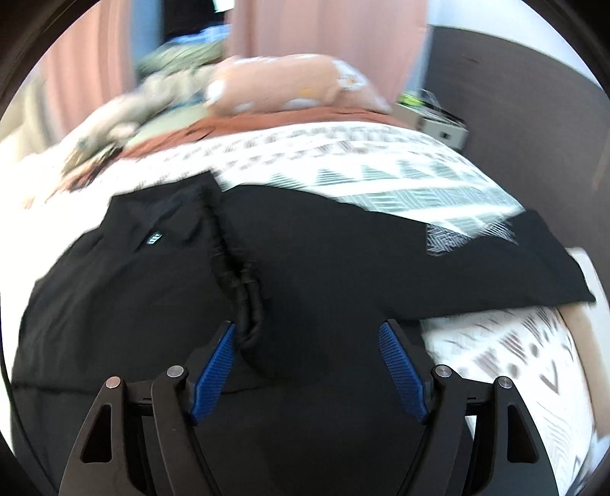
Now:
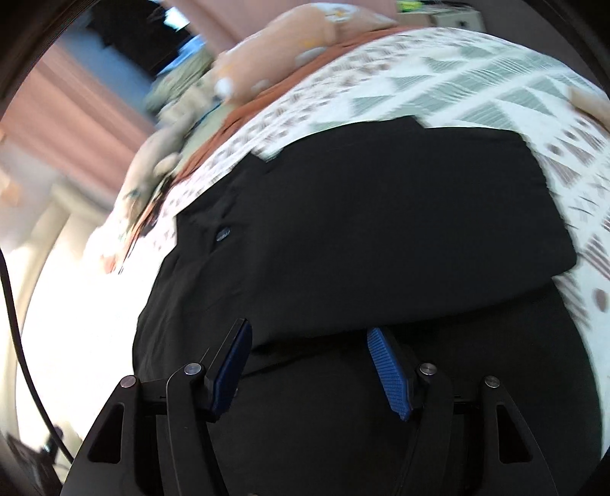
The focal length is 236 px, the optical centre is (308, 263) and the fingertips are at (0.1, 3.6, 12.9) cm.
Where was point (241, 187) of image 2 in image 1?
[187, 201]
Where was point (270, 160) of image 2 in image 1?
[225, 189]
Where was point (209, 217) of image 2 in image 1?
[145, 213]
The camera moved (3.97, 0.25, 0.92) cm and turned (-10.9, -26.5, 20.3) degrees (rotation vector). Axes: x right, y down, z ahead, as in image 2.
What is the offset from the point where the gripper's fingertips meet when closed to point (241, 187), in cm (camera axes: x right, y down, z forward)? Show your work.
In image 1: (187, 201)
Lens distortion: too large to triangulate
Estimated depth ~ 30.7 cm
Right of the camera ~ -9.3 cm
Down from the camera ~ -10.5 cm
Offset = (right, down, depth) - fingertips = (-9.3, -10.5, 30.7) - (0.1, 3.6, 12.9) = (-9.4, -14.1, 17.8) cm
Would the fingertips close on that exact spot? no
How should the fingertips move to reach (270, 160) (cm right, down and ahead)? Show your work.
In image 1: (225, 189)
Lens distortion: too large to triangulate
Estimated depth ~ 29.9 cm
Right of the camera ~ -5.2 cm
Down from the camera ~ -14.2 cm
Offset = (right, down, depth) - fingertips = (-5.2, -14.2, 29.9) - (0.1, 3.6, 12.9) = (-5.3, -17.8, 17.0) cm
Would the fingertips close on that exact spot? no
